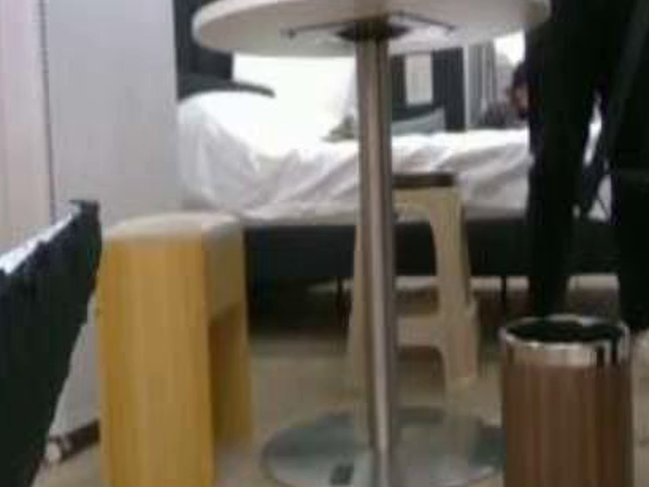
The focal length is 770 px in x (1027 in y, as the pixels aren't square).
> I'd like the distance from the camera to point (105, 154). Roughly is fine. Write numbers in words.
One hundred seventy-three centimetres
> which one is more distant point (335, 346) or point (19, 186)
Point (335, 346)
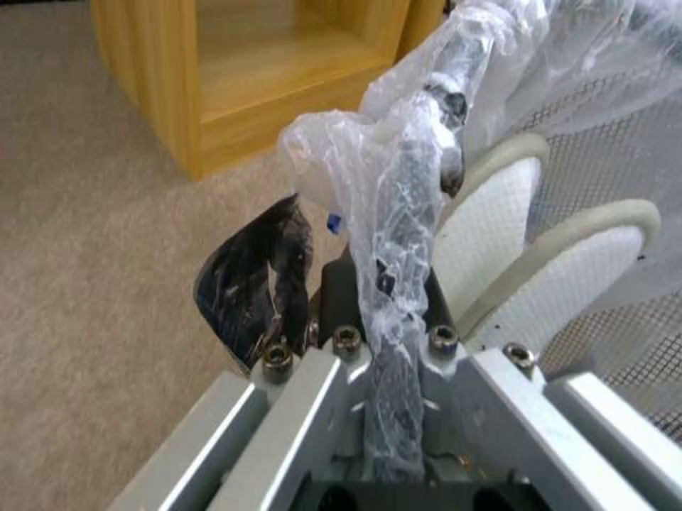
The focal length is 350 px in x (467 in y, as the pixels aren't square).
> I'd like the distance from the camera to point (543, 34). Roughly is fine. Write numbers in words.
Twelve centimetres
> which one is more distant point (60, 211) or point (526, 130)
Point (60, 211)
